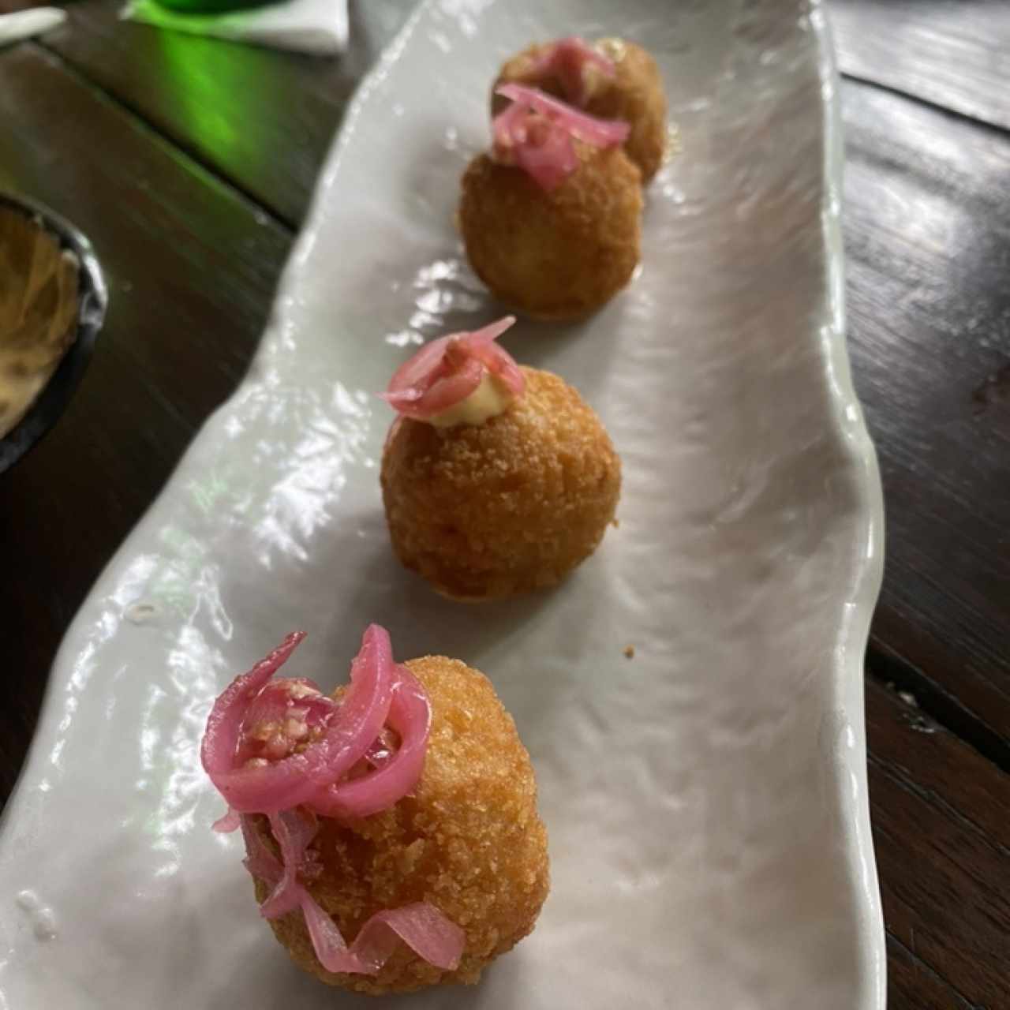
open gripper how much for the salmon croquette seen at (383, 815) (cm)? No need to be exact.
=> I'd put it at 4 centimeters.
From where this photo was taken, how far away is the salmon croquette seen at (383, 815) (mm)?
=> Looks like 196 millimeters.
